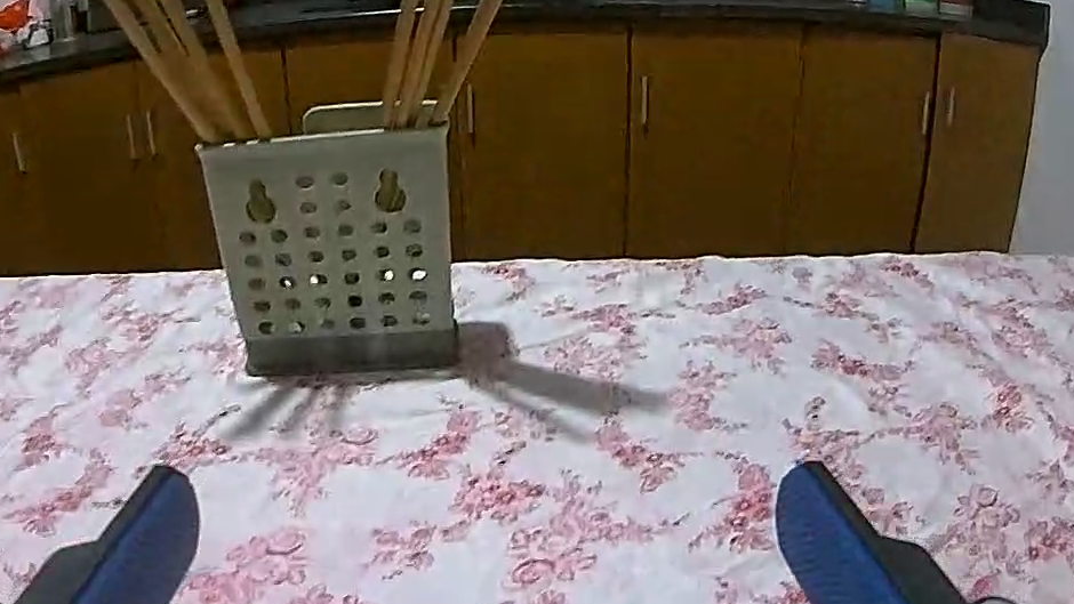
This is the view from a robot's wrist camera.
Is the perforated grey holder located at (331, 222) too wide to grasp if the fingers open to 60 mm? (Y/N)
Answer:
Y
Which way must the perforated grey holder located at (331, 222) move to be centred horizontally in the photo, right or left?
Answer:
Right
